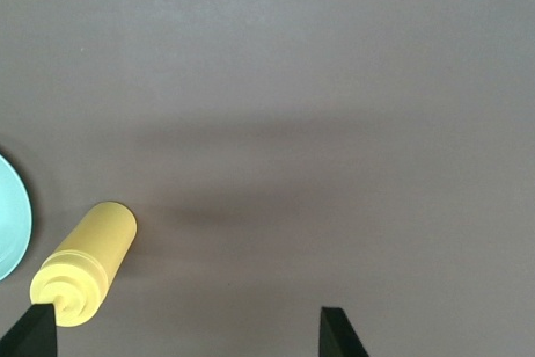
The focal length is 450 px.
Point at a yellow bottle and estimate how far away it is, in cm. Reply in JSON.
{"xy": [73, 281], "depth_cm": 37.7}
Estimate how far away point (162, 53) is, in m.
0.503
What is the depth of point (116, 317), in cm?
57.1
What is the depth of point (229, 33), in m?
0.498
